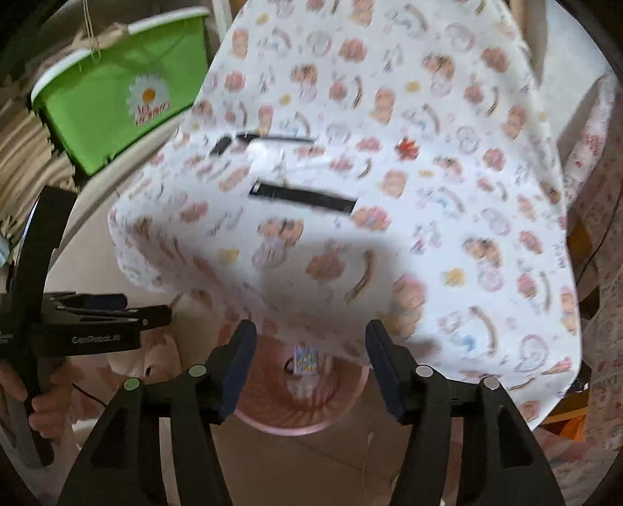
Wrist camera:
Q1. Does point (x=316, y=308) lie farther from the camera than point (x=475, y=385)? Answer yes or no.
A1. Yes.

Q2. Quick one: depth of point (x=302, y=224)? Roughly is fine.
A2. Roughly 0.19 m.

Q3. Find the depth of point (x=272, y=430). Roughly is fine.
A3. Roughly 0.26 m.

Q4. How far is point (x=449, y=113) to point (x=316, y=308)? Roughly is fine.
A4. Roughly 0.26 m.

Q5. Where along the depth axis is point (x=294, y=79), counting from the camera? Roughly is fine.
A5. Roughly 0.24 m.

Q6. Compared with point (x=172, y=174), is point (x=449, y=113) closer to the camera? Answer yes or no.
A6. Yes.

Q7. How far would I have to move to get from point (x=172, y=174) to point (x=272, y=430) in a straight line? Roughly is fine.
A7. Roughly 0.37 m.

